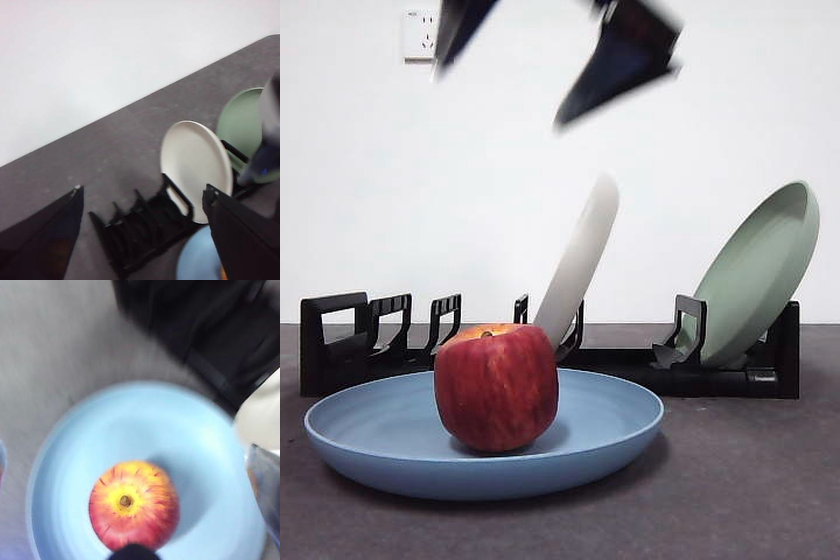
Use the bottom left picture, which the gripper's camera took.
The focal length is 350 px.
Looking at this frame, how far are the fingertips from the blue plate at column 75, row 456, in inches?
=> 7.9 in
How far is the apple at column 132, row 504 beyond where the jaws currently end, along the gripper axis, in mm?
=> 86 mm
